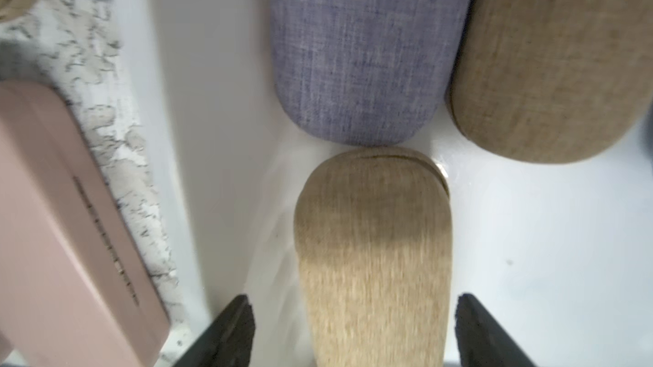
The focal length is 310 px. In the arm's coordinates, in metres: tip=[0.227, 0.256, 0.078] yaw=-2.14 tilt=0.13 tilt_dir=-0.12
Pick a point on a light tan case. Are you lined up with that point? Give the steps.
Light tan case: at (372, 280)
Where the gripper would land: (361, 264)
Offset right in the picture ≈ 0.004 m
Offset up in the picture ≈ -0.007 m
Picture right, in the arm's axes = (cos(yaw), sin(yaw)) = (cos(-2.14), sin(-2.14)) = (-0.539, -0.842)
Picture up, in the arm's axes = (-sin(yaw), cos(yaw)) = (0.842, -0.539)
Move = offset right · picture right + offset up · picture up = 0.004 · (-0.539, -0.842) + (-0.007) · (0.842, -0.539) = (-0.008, 0.000) m
New position = tip + move = (0.227, 0.256) + (-0.008, 0.000) = (0.219, 0.256) m
Length of the move = √((-0.008)² + 0.000²) = 0.008 m
Lined up (within 0.02 m)? 0.008 < 0.02, so yes
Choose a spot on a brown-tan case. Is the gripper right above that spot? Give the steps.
Brown-tan case: at (591, 19)
Where the gripper would land: (361, 264)
Offset right in the picture ≈ 0.062 m
Offset up in the picture ≈ 0.081 m
Picture right, in the arm's axes = (cos(yaw), sin(yaw)) = (cos(-2.14), sin(-2.14)) = (-0.539, -0.842)
Picture up, in the arm's axes = (-sin(yaw), cos(yaw)) = (0.842, -0.539)
Move = offset right · picture right + offset up · picture up = 0.062 · (-0.539, -0.842) + 0.081 · (0.842, -0.539) = (0.035, -0.096) m
New position = tip + move = (0.227, 0.256) + (0.035, -0.096) = (0.262, 0.160) m
Length of the move = √(0.035² + (-0.096)²) = 0.102 m
Lined up (within 0.02 m)? 0.102 ≥ 0.02, so no
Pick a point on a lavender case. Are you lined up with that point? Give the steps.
Lavender case: at (369, 10)
Where the gripper would land: (361, 264)
Offset right in the picture ≈ 0.001 m
Offset up in the picture ≈ 0.084 m
Picture right, in the arm's axes = (cos(yaw), sin(yaw)) = (cos(-2.14), sin(-2.14)) = (-0.539, -0.842)
Picture up, in the arm's axes = (-sin(yaw), cos(yaw)) = (0.842, -0.539)
Move = offset right · picture right + offset up · picture up = 0.001 · (-0.539, -0.842) + 0.084 · (0.842, -0.539) = (0.070, -0.046) m
New position = tip + move = (0.227, 0.256) + (0.070, -0.046) = (0.297, 0.210) m
Length of the move = √(0.070² + (-0.046)²) = 0.084 m
Lined up (within 0.02 m)? 0.084 ≥ 0.02, so no
